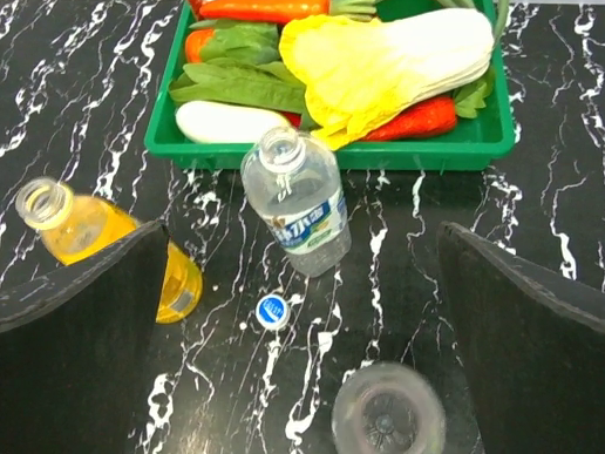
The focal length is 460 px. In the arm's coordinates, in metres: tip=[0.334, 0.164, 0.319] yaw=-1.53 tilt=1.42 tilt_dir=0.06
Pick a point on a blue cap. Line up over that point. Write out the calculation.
Blue cap: at (272, 310)
Spot straight below the gripper: (362, 374)
Gap right in the picture ≈ -0.079 m
Gap up in the picture ≈ 0.056 m
Picture right, in the arm's axes = (cos(yaw), sin(yaw)) = (cos(-1.53), sin(-1.53)) = (0.041, -0.999)
Picture up, in the arm's axes = (-sin(yaw), cos(yaw)) = (0.999, 0.041)
Move = gap right × picture right + gap up × picture up = -0.079 × (0.041, -0.999) + 0.056 × (0.999, 0.041) = (0.053, 0.081) m
Target = tip + move = (0.334, 0.164) + (0.053, 0.081) = (0.387, 0.245) m
Length of the move = √(0.053² + 0.081²) = 0.097 m
Lined up to begin with (within 0.02 m)? 0.097 ≥ 0.02, so no
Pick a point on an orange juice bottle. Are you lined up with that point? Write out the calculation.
Orange juice bottle: at (76, 224)
Spot straight below the gripper: (362, 374)
Gap right in the picture ≈ -0.168 m
Gap up in the picture ≈ 0.068 m
Picture right, in the arm's axes = (cos(yaw), sin(yaw)) = (cos(-1.53), sin(-1.53)) = (0.041, -0.999)
Picture up, in the arm's axes = (-sin(yaw), cos(yaw)) = (0.999, 0.041)
Move = gap right × picture right + gap up × picture up = -0.168 × (0.041, -0.999) + 0.068 × (0.999, 0.041) = (0.061, 0.171) m
Target = tip + move = (0.334, 0.164) + (0.061, 0.171) = (0.395, 0.335) m
Length of the move = √(0.061² + 0.171²) = 0.182 m
Lined up (within 0.02 m)? 0.182 ≥ 0.02, so no
